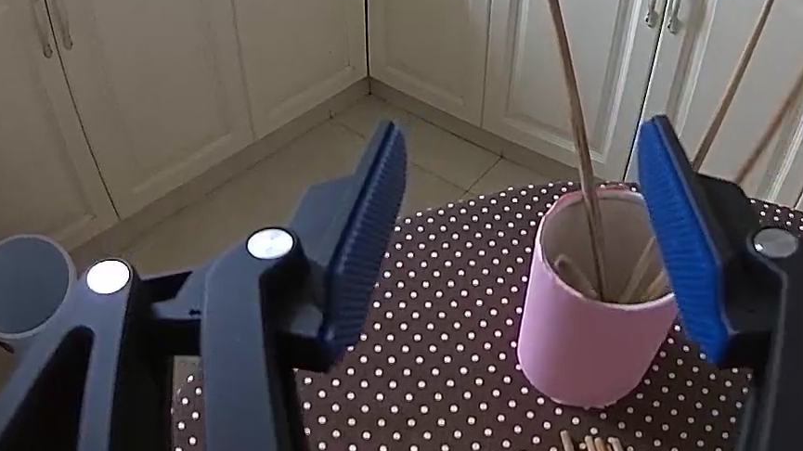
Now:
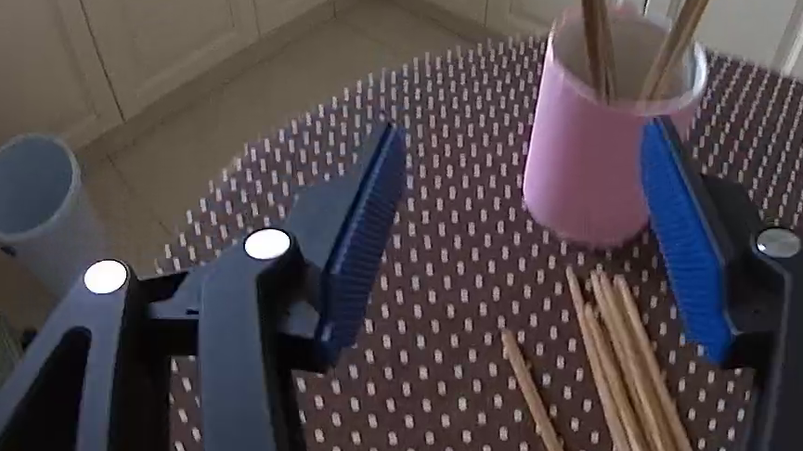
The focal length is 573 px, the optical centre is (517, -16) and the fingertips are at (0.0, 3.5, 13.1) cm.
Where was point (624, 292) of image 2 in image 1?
out of view
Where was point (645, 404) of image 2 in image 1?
out of view
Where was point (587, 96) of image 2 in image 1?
[576, 294]
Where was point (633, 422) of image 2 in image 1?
out of view
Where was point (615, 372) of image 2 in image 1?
out of view
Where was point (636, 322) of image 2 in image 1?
out of view
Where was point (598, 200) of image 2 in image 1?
[590, 373]
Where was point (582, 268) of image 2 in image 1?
[577, 430]
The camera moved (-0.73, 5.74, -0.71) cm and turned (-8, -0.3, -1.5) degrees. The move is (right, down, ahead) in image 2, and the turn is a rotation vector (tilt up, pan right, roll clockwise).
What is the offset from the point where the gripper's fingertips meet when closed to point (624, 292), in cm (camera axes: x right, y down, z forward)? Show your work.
Same point in image 1: out of view, so can't triangulate
Estimated depth ≈ 27.2 cm
Right of the camera ≈ 5.7 cm
Down from the camera ≈ 16.6 cm
From the fingertips = (right, down, depth) − fingertips = (5.7, 16.6, 27.2) − (0.0, 3.5, 13.1) = (5.7, 13.1, 14.1) cm
Between the fingers? no
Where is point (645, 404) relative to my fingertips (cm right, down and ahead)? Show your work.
Same point in image 1: out of view, so can't triangulate
Estimated depth ≈ 21.3 cm
Right of the camera ≈ 6.1 cm
Down from the camera ≈ 19.9 cm
From the fingertips = (right, down, depth) − fingertips = (6.1, 19.9, 21.3) − (0.0, 3.5, 13.1) = (6.1, 16.4, 8.2) cm
Between the fingers? no
